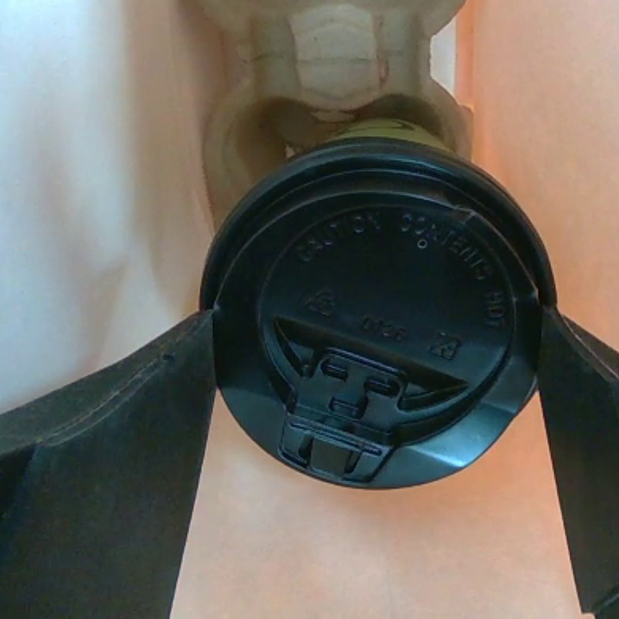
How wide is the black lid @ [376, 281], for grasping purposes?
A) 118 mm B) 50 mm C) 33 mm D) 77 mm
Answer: D
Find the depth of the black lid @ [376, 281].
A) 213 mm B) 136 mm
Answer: B
